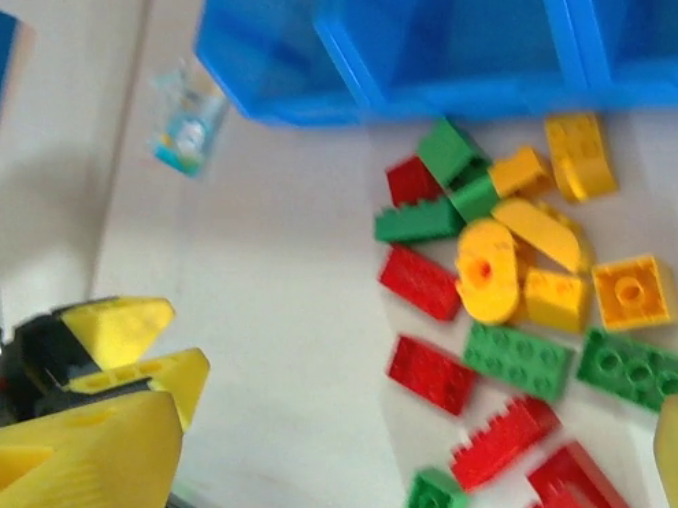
Q1. The long green brick at x=637, y=371 would fall on which page of a book spread, left or right, if the image is printed mirrored?
A. right
B. left
A1. B. left

Q2. If the long green brick at x=637, y=371 were nudged away from the picture's centre line, which way would it travel, left or right?
A. left
B. right
A2. B. right

